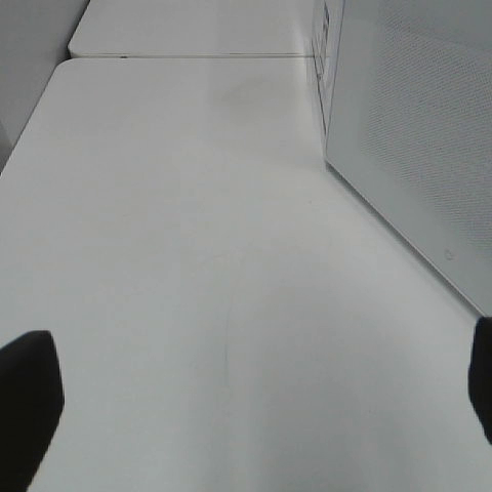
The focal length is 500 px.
Q: Is the fingertip distance to the microwave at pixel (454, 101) shorter than 50 cm?
A: Yes
